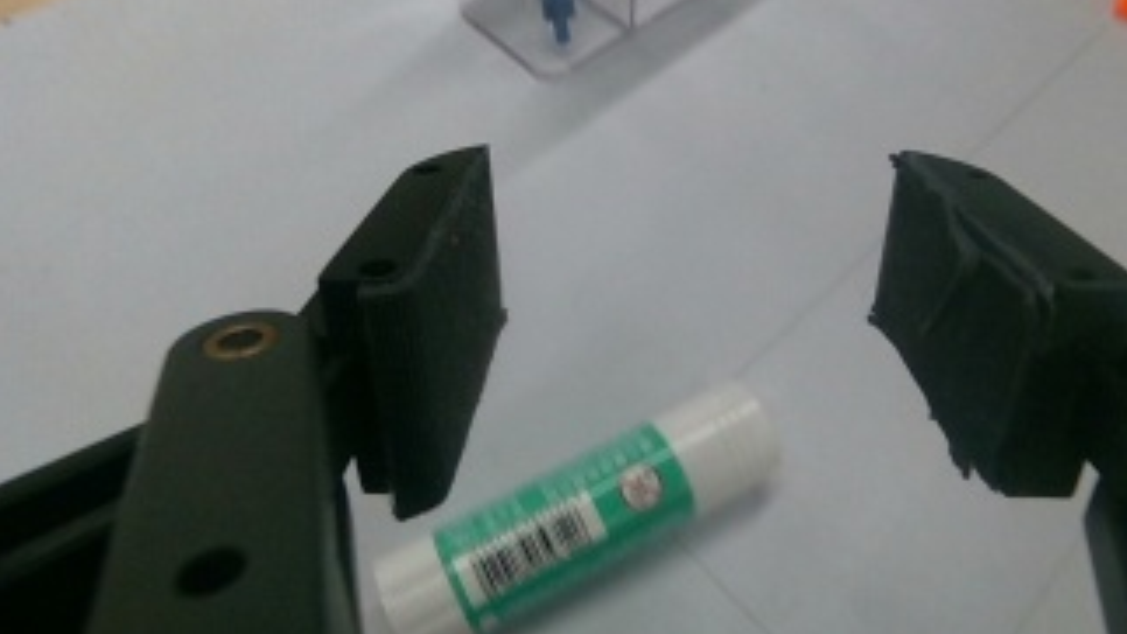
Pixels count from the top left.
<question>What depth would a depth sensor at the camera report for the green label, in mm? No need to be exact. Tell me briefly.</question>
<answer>Depth: 168 mm.</answer>
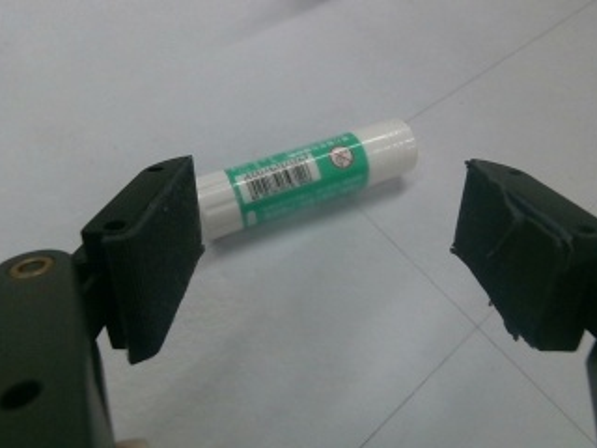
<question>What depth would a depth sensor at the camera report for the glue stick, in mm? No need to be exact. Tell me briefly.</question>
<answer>Depth: 155 mm.</answer>
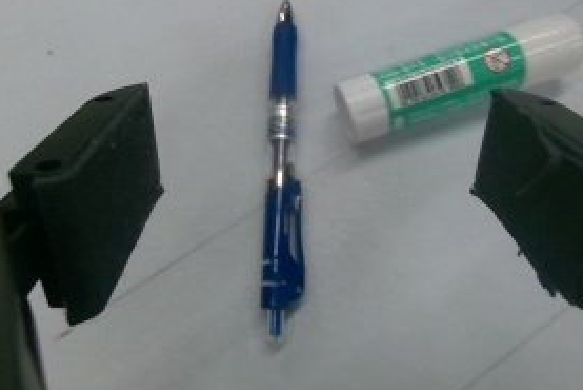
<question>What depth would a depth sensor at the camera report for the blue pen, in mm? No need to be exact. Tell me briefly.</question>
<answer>Depth: 169 mm.</answer>
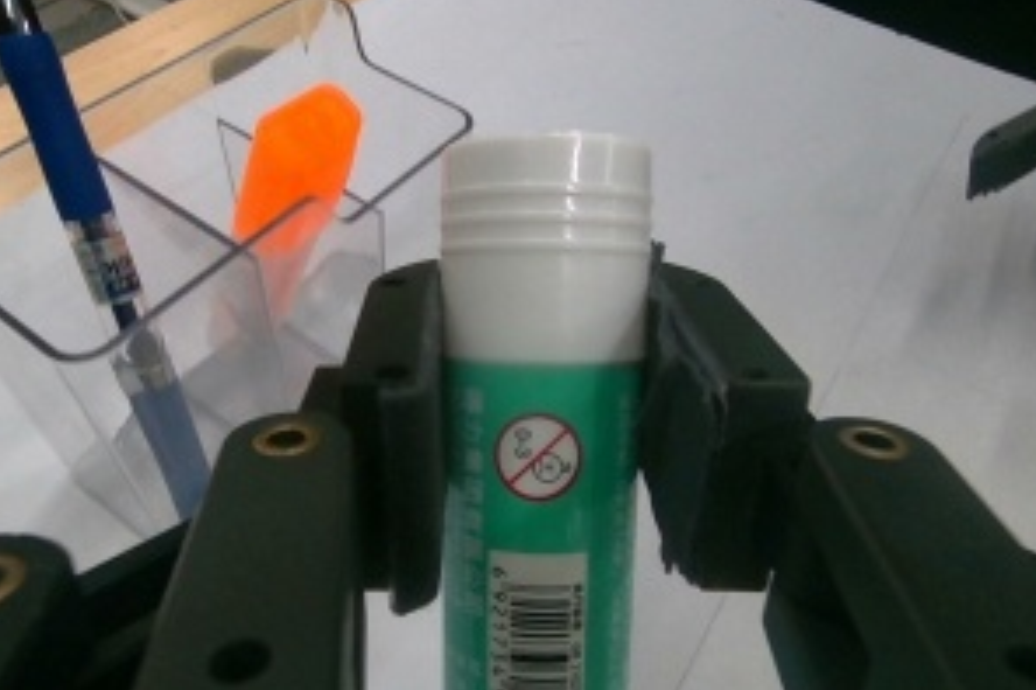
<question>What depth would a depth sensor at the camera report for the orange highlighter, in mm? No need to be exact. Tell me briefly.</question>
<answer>Depth: 163 mm.</answer>
